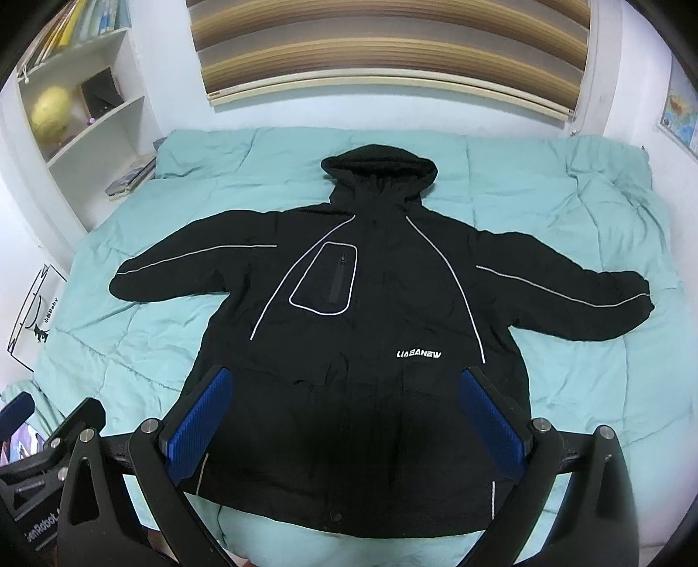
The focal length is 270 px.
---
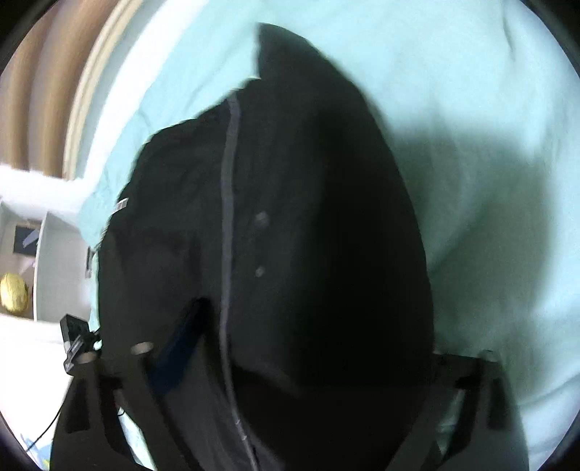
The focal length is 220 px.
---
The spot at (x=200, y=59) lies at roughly 20.6 cm from the camera.
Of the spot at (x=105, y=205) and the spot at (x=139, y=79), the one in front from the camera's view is the spot at (x=139, y=79).
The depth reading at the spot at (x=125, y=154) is 36.7 cm.
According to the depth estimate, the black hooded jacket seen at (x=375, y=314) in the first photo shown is 45.2 cm from the camera.
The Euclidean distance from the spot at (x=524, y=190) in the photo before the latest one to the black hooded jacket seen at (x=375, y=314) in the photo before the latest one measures 57.9 cm.
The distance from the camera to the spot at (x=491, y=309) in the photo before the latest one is 43.3 cm.
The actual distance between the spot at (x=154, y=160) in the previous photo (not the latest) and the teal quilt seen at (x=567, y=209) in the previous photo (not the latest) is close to 152.5 cm.
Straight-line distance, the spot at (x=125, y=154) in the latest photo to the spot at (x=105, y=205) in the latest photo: 28.3 cm.
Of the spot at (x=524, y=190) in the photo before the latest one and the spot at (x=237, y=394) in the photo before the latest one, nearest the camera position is the spot at (x=237, y=394) in the photo before the latest one.
